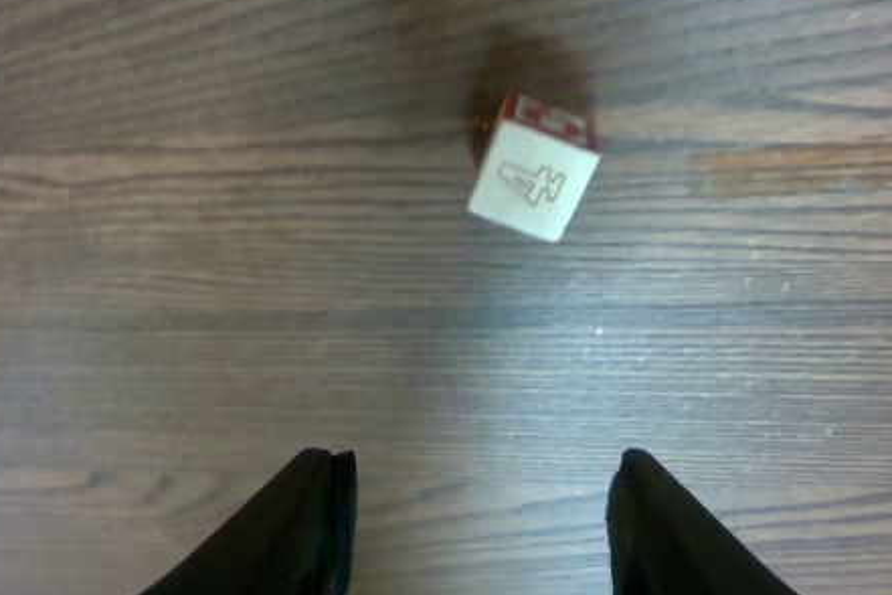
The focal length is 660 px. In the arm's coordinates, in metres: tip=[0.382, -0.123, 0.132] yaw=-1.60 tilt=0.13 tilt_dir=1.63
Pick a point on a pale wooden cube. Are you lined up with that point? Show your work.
Pale wooden cube: pixel (545, 152)
Going straight down, the gripper lands at: (503, 207)
Gap right in the picture ≈ 0.011 m
Gap up in the picture ≈ 0.017 m
Picture right, in the arm's axes = (cos(yaw), sin(yaw)) = (cos(-1.60), sin(-1.60)) = (-0.029, -1.000)
Picture up, in the arm's axes = (-sin(yaw), cos(yaw)) = (1.000, -0.029)
Move = gap right × picture right + gap up × picture up = 0.011 × (-0.029, -1.000) + 0.017 × (1.000, -0.029) = (0.017, -0.011) m
New position = tip + move = (0.382, -0.123) + (0.017, -0.011) = (0.399, -0.134) m
Distance to move = √(0.017² + (-0.011)²) = 0.02025 m
Lined up (within 0.02 m)? 0.02025 ≥ 0.02, so no
